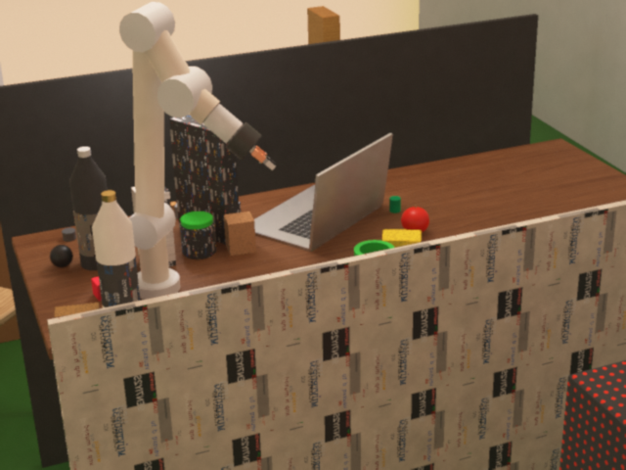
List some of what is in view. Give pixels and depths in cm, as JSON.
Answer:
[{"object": "bottle", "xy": [86, 204], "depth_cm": 261.1}]

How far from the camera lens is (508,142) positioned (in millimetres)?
3607

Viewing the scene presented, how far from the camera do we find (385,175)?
9.677ft

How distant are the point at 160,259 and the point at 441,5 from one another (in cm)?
515.1

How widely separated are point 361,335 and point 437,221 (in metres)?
0.62

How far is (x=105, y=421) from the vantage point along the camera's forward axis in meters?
2.22

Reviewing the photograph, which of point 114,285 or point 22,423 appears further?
point 22,423

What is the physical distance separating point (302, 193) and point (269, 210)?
0.12 metres

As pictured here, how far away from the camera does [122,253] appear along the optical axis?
2.37 meters

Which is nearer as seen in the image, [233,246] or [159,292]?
[159,292]

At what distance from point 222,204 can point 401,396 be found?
684 mm

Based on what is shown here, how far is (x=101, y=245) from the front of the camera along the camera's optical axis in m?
2.36

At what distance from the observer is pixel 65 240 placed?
2.85 metres

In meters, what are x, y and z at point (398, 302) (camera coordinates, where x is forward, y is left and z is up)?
(2.382, -0.191, -0.149)

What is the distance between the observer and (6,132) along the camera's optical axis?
2.96 meters

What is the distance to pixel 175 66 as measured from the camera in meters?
2.27

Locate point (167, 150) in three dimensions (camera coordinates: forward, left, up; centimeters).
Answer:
(315.8, 42.9, 25.0)

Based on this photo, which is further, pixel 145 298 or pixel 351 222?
pixel 351 222
